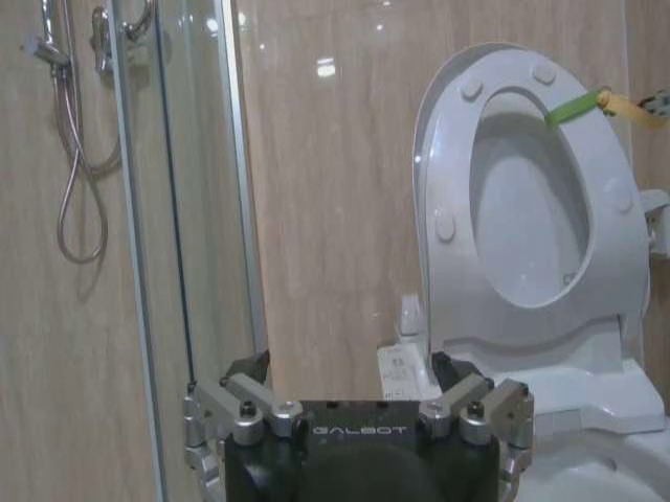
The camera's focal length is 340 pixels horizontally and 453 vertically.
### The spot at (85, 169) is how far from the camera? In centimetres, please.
approximately 99 cm

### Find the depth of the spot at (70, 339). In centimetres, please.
approximately 99 cm

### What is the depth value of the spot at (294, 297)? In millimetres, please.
approximately 974 mm

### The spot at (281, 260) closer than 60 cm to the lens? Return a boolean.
false

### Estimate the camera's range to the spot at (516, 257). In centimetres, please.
approximately 66 cm

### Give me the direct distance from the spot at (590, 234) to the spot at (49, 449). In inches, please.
approximately 55 in

